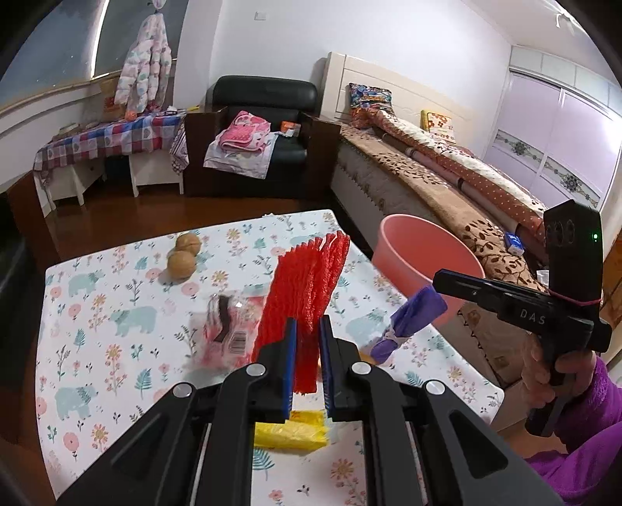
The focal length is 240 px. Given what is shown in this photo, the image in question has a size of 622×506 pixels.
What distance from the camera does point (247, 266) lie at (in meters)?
0.316

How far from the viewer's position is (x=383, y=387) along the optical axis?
0.219 ft

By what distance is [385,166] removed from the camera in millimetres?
921

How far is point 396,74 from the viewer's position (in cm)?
148.7

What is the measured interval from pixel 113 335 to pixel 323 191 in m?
1.454

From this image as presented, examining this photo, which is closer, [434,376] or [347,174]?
[434,376]

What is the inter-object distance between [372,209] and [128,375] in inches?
42.13

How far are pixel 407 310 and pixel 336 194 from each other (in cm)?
133.8

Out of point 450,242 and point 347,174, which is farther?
point 347,174

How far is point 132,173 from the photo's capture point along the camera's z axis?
1167 mm

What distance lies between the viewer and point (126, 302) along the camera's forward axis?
226 mm

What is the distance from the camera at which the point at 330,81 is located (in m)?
1.486

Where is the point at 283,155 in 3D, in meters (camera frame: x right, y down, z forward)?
(-0.144, -0.626, 1.279)

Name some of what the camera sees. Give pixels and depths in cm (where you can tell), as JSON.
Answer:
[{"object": "floral-clothed bench", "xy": [117, 350], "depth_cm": 18.1}, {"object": "crumpled purple wrapper", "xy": [412, 319], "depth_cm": 19.4}, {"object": "red ribbed foam net sleeve", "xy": [307, 280]}]

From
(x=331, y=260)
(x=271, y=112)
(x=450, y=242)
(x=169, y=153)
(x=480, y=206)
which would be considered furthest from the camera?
(x=271, y=112)

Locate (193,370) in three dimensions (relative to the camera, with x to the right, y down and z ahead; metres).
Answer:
(-0.111, 0.102, 0.196)

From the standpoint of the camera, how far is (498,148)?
6.720ft

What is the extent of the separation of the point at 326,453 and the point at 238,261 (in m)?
0.256
